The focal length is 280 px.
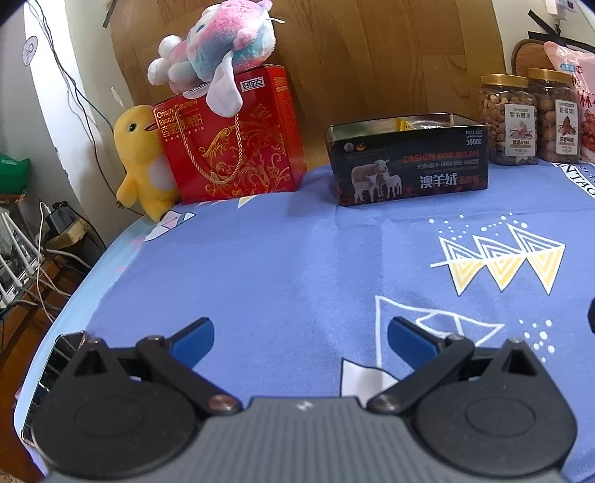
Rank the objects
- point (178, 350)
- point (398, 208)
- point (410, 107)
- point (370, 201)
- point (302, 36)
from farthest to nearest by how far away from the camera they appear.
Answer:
point (410, 107) → point (302, 36) → point (370, 201) → point (398, 208) → point (178, 350)

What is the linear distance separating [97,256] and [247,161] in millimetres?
452

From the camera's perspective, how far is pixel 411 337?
11.2 cm

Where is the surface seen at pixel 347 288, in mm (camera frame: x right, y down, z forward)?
(35, 27, 219)

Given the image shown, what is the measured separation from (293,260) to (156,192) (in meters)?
0.337

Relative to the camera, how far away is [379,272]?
225 mm

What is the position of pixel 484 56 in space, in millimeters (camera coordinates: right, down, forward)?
(328, -362, 322)

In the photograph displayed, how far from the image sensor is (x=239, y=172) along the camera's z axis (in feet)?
1.343

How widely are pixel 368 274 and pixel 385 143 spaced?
0.520ft

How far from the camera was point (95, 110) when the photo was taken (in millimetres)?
470

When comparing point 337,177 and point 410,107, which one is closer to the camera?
point 337,177

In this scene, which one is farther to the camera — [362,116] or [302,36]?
[362,116]

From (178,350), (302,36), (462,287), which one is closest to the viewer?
(178,350)

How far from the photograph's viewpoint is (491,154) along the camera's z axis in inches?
14.50

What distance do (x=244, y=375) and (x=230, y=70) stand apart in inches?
13.64

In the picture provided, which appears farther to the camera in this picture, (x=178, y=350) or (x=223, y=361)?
(x=223, y=361)

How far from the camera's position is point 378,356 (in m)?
0.166

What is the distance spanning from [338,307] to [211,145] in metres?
0.325

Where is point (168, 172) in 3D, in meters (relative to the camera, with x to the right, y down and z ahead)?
(-0.243, -0.147, 0.435)

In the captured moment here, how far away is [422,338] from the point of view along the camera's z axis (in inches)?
4.09

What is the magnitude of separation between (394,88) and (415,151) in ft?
0.709

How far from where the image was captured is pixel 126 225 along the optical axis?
1.963ft

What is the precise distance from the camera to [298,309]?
21.6cm
